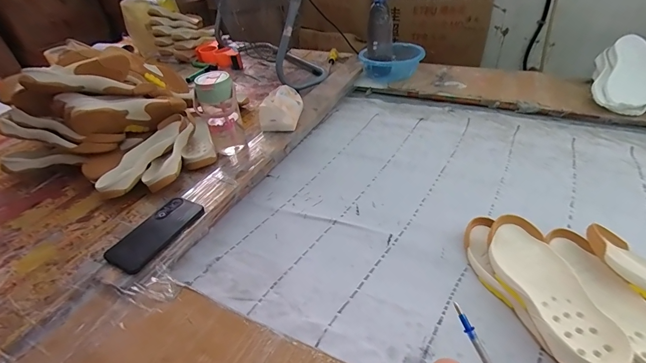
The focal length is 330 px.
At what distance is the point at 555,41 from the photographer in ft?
6.652

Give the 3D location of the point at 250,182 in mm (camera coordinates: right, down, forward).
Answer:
(-165, 2, 758)

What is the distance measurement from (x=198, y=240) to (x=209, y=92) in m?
0.318

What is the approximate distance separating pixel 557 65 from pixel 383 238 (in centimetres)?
218.4

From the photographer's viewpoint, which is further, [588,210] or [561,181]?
[561,181]

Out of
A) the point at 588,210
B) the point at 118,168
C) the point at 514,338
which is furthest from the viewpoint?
the point at 118,168

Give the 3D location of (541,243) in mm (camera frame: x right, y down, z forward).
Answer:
(347, 99, 529)

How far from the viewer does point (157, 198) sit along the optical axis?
706 mm

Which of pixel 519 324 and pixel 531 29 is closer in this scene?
pixel 519 324

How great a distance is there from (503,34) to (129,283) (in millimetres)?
2417

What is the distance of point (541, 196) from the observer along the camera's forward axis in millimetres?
681

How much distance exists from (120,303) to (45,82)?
510mm

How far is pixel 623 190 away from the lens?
2.251 feet

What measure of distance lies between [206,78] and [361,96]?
1.819 ft

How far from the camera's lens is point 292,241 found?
0.641m

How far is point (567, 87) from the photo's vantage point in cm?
101.7

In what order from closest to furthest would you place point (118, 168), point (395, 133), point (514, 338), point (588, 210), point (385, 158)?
point (514, 338) → point (588, 210) → point (118, 168) → point (385, 158) → point (395, 133)

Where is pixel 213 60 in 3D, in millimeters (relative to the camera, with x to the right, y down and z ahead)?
(-451, -500, 1377)

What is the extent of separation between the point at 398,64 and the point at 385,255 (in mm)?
792

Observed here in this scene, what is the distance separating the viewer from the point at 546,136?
0.854 m

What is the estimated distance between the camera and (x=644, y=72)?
0.878m

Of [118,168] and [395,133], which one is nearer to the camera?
[118,168]

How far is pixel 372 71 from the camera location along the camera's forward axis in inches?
44.97
